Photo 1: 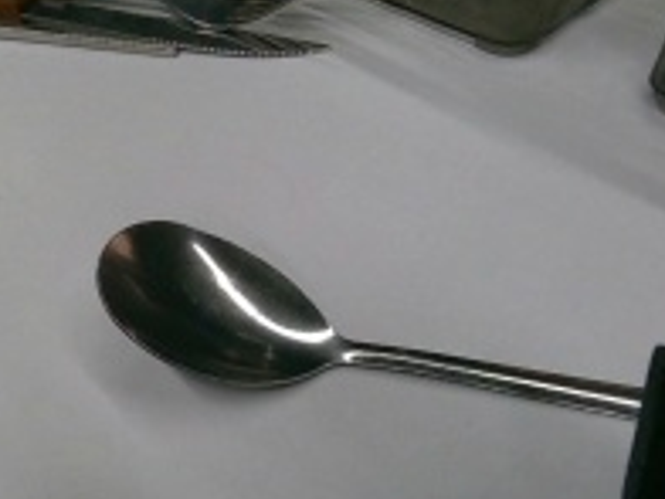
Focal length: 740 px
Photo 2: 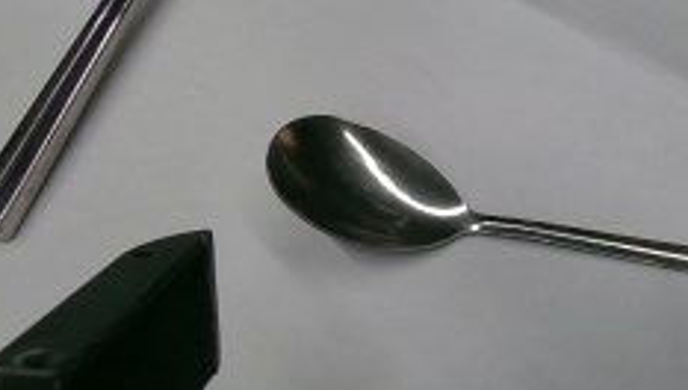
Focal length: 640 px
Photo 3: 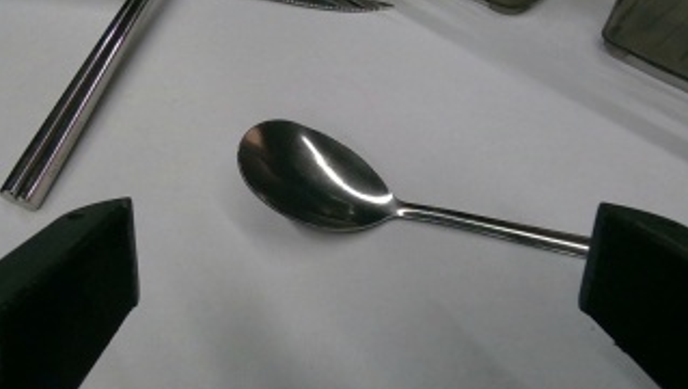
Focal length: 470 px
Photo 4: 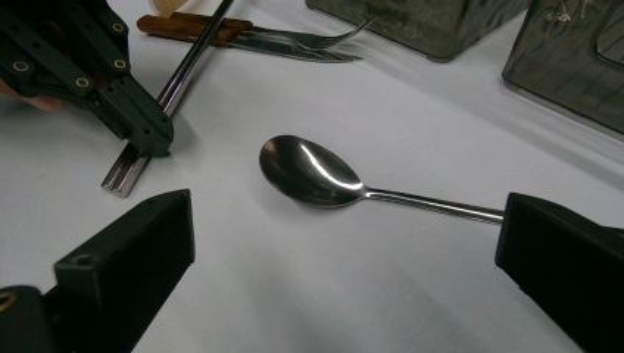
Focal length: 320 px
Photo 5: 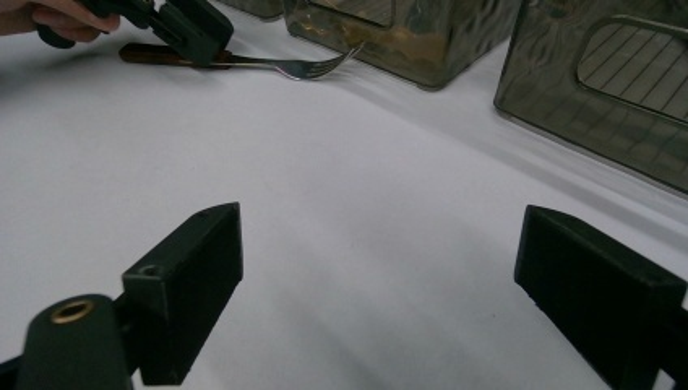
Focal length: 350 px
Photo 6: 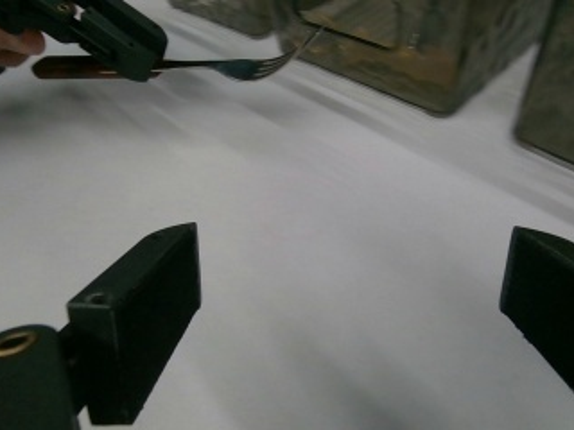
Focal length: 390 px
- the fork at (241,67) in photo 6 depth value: 22.9cm
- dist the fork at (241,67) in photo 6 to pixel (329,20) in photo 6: 6.1cm
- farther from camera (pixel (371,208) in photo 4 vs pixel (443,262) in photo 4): Pixel (371,208) in photo 4
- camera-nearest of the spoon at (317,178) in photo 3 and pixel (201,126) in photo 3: The spoon at (317,178) in photo 3
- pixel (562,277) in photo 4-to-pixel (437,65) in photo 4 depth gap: 13.9cm
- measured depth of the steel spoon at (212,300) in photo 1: 14.6cm
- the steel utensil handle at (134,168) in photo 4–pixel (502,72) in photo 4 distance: 21.8cm
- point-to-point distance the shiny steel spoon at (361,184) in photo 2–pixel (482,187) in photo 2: 3.2cm
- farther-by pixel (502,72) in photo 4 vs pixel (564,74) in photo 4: 2.5cm
